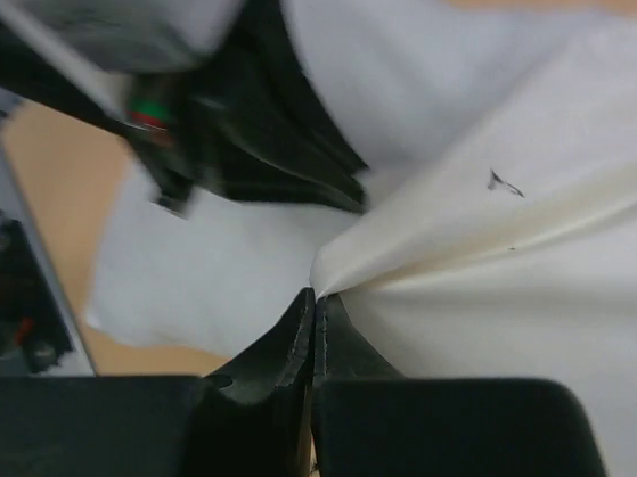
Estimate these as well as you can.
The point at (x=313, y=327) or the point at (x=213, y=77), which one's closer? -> the point at (x=313, y=327)
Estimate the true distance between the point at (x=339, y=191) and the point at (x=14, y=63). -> roughly 132 mm
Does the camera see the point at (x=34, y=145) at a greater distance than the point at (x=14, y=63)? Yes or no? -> yes
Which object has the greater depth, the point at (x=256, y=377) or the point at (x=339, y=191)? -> the point at (x=339, y=191)
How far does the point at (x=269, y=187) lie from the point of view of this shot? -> roughly 212 mm
